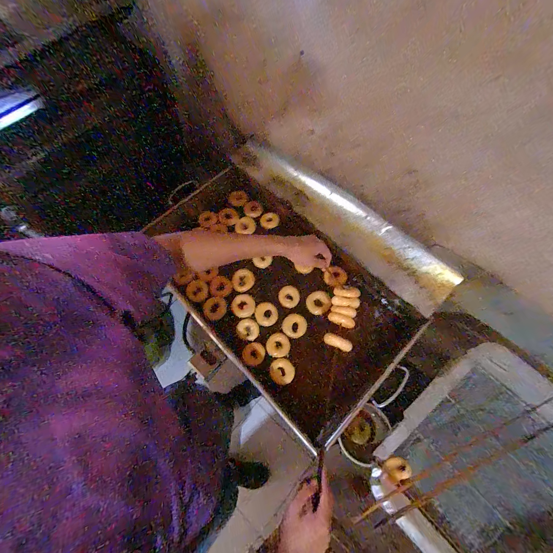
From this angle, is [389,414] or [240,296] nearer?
[389,414]

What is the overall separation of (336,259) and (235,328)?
41.3cm

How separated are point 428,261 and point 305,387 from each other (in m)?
0.509

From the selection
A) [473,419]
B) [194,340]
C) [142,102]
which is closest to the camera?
[142,102]

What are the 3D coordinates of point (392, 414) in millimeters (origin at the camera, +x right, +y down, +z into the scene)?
(303, 362, 671)

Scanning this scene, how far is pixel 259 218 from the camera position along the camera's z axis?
0.993 metres

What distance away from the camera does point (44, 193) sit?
38.6 cm

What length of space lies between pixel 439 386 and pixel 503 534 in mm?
348

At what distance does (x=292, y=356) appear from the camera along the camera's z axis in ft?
2.589

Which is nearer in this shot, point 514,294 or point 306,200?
point 514,294

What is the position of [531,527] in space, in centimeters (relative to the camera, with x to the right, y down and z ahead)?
(59.3, 58.3, 59.7)

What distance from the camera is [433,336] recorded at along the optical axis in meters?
0.721

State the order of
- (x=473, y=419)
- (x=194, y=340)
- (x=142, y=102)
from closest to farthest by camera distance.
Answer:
(x=142, y=102)
(x=473, y=419)
(x=194, y=340)

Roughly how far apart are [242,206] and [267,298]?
36.9 centimetres

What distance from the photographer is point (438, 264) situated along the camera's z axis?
2.378 ft

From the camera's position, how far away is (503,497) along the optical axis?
64.0cm

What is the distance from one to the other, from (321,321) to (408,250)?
335 millimetres

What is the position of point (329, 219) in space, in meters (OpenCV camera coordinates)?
(0.181, -0.196, 0.879)

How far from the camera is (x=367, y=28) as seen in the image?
18.27 inches

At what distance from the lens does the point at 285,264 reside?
0.913 metres

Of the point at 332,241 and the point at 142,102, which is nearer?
the point at 142,102

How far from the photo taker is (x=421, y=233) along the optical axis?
71.3 centimetres

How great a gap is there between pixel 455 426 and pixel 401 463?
18.1cm
